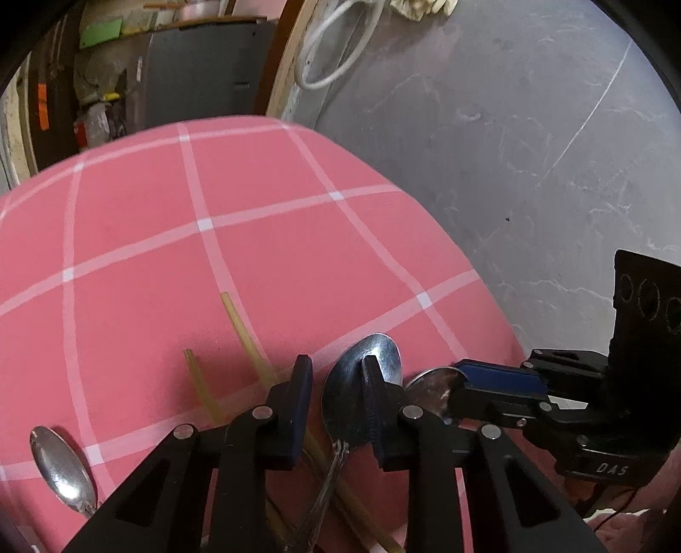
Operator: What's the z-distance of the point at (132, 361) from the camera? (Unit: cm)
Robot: The depth is 9.5 cm.
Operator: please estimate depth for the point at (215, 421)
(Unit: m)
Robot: Close to 0.098 m.
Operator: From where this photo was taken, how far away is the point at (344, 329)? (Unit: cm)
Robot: It's about 13.8 cm away.
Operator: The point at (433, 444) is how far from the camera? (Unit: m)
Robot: Around 0.064 m.
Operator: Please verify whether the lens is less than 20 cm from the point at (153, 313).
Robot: Yes.
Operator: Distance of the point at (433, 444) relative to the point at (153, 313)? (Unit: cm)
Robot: Roughly 13.4 cm in a straight line.
